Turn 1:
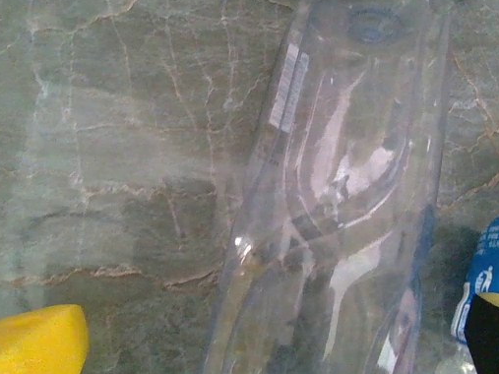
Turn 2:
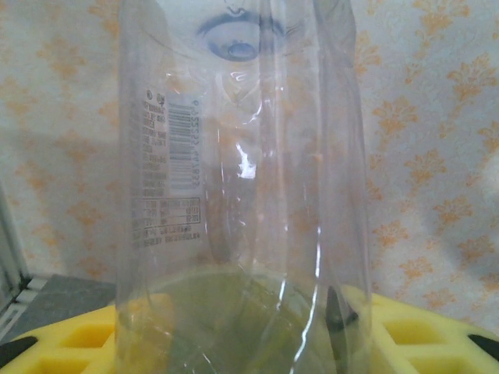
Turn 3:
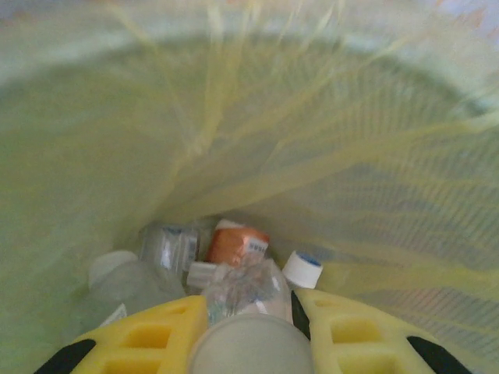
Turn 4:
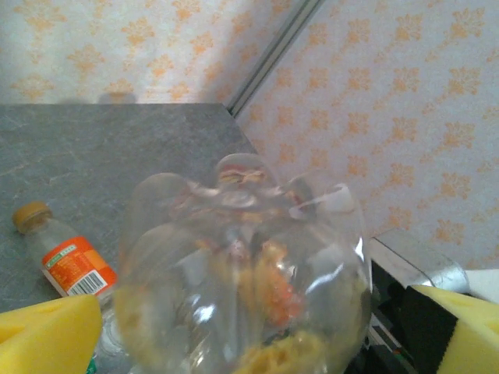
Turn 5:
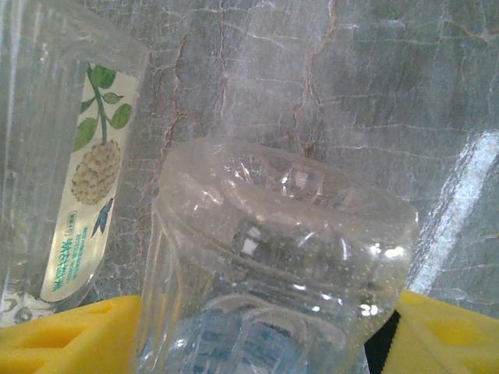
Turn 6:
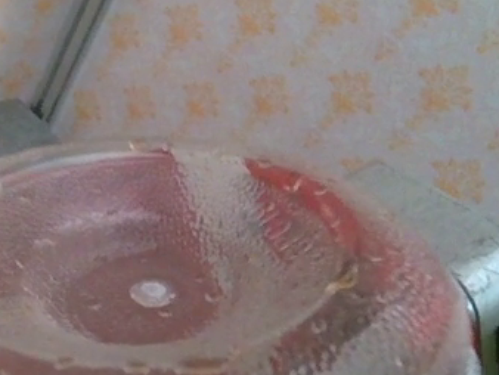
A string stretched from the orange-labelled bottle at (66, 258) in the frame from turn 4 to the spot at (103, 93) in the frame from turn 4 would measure 349mm.
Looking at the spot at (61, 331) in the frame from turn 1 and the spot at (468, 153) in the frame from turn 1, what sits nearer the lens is the spot at (61, 331) in the frame from turn 1.
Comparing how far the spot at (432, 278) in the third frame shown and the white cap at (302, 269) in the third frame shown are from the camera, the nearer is the spot at (432, 278) in the third frame shown.
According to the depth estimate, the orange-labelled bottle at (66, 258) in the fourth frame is 346mm from the camera.
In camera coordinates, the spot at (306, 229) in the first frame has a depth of 142mm.
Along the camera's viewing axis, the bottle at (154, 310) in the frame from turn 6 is 70mm out.
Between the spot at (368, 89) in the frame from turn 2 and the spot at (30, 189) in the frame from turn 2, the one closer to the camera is the spot at (368, 89) in the frame from turn 2.
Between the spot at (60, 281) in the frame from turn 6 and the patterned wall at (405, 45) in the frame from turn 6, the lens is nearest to the spot at (60, 281) in the frame from turn 6.
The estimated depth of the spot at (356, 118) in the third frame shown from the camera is 115mm.
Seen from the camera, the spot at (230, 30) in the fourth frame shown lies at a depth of 627mm.
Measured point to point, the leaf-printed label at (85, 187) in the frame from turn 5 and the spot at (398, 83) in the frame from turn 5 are 110mm apart.
